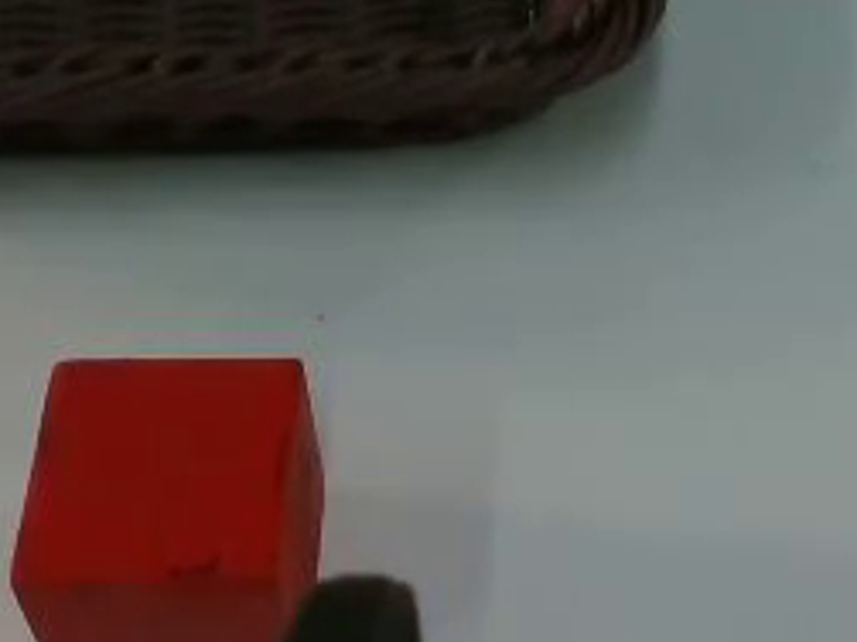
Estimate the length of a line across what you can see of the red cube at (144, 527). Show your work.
True size ~ 5.8 cm
Opposite edges: (22, 527), (319, 527)
Apparent size = 319 - 22 = 297 px
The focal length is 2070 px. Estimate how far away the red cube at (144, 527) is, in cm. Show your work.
Distance from the camera = focal length * true size / apparent size = 2070 * 5.8 / 297 = 40.4 cm
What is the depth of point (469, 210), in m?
0.485
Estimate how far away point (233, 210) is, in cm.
48.8
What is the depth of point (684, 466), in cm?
43.9
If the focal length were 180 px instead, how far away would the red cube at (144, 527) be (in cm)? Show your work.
Distance from the camera = focal length * true size / apparent size = 180 * 5.8 / 297 = 3.5 cm
